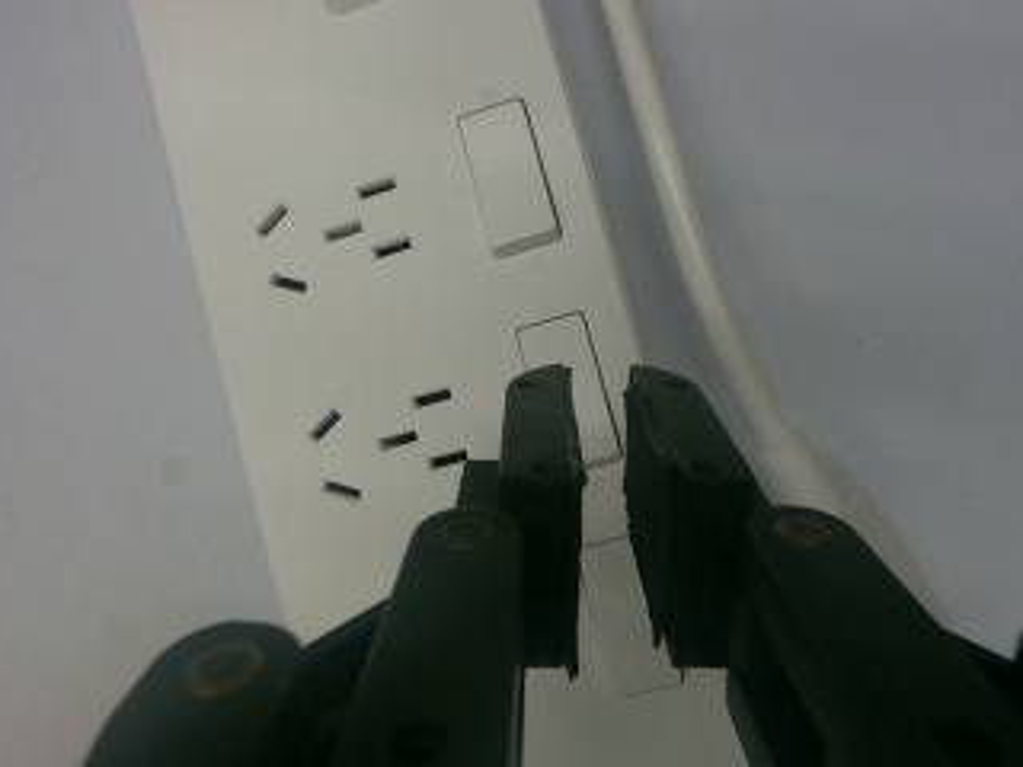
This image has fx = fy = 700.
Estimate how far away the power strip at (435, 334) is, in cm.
14.5
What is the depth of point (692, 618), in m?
0.075
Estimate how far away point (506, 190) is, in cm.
13.6
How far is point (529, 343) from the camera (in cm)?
13.6
